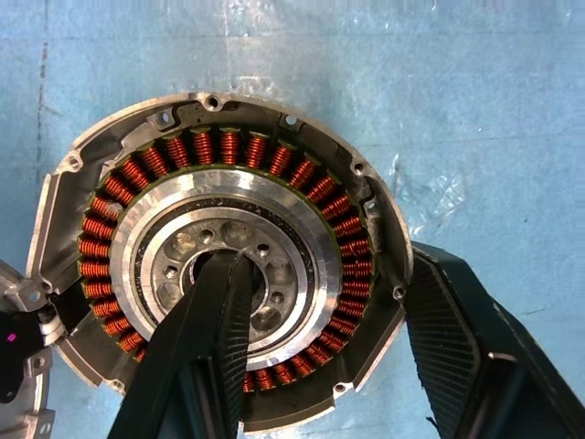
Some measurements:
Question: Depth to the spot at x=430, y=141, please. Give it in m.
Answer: 0.118 m

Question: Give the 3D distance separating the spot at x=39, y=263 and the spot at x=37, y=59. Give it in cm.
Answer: 6.3 cm

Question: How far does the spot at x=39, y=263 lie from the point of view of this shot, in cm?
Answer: 8.9 cm

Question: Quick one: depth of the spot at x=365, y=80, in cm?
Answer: 11.3 cm

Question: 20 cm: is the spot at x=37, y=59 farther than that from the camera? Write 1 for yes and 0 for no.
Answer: 0

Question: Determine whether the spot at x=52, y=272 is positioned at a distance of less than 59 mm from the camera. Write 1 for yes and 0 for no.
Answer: 0

